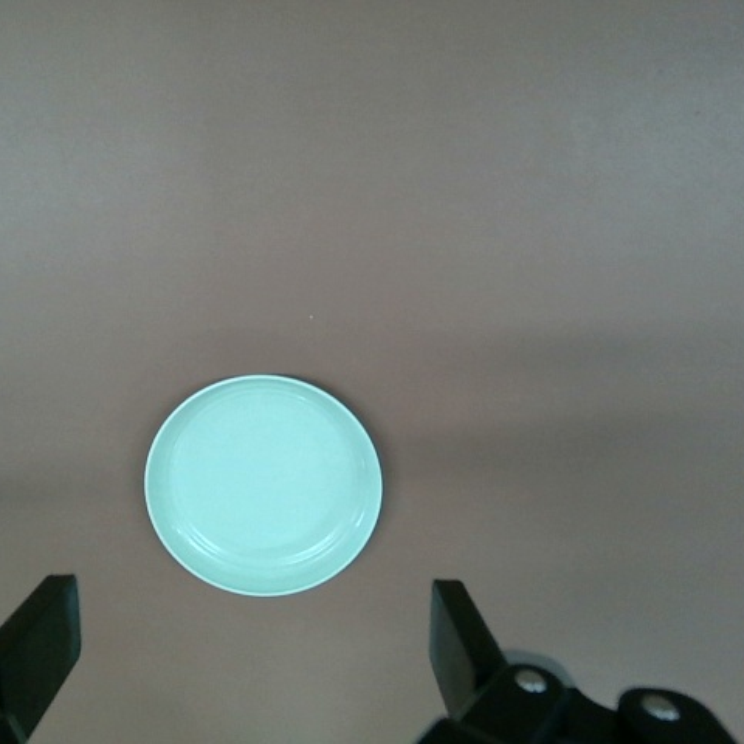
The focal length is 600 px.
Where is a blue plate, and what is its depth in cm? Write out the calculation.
Position in the image: (262, 476)
Opposite edges: (144, 485), (380, 485)
Apparent span = 380 - 144 = 236 px
Physical span ≈ 19.8 cm
Distance from the camera = focal length * physical span / apparent span = 600 * 19.8 / 236 = 50.3 cm
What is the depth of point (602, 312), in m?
0.487
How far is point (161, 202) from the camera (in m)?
0.476
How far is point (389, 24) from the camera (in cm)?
44.5
